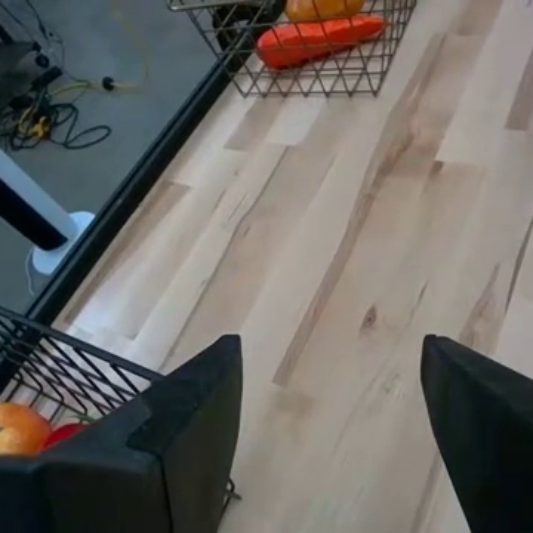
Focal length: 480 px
Centering the claw on the fruit seen at <5, 430> means moving it twenty centimetres left and fifteen centimetres down.
Counting only the direction the gripper points, the fruit seen at <5, 430> is ahead of the jaw tips by sixteen centimetres.
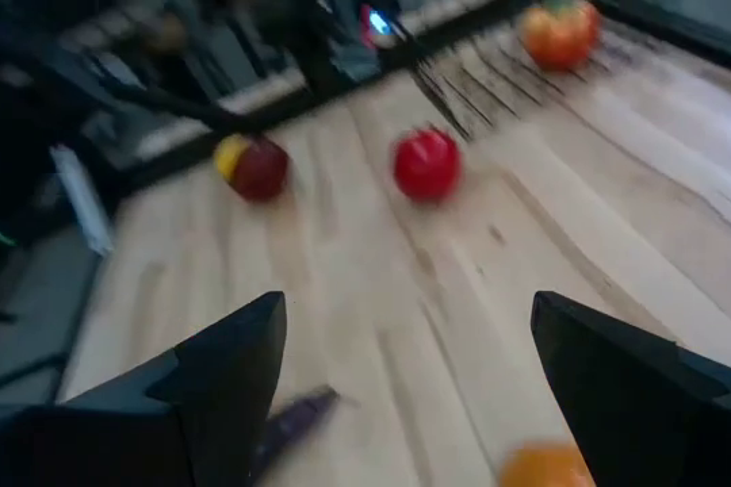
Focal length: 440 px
Centering the claw on the lumpy orange fruit means moving it seven centimetres right and twelve centimetres down.
Counting only the direction the gripper points, the lumpy orange fruit is ahead of the jaw tips by six centimetres.
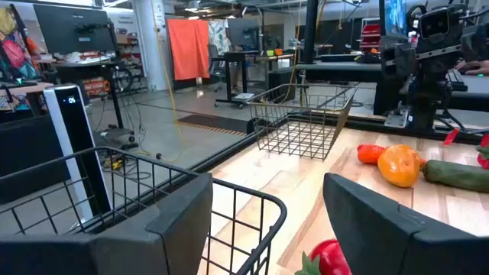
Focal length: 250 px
Counting only the direction the gripper points, the orange-yellow tomato-like fruit is ahead of the jaw tips by twenty-nine centimetres.
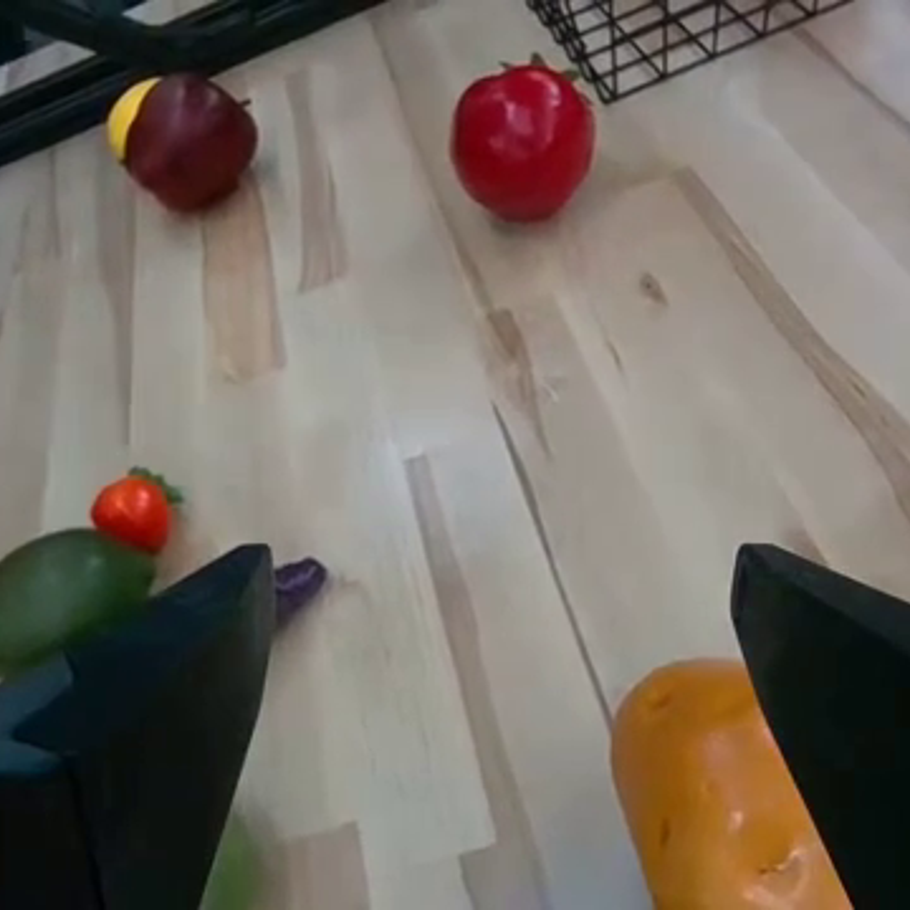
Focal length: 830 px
Counting only the direction the gripper points, the orange vegetable seen at <721, 830> is ahead of the jaw tips by five centimetres.
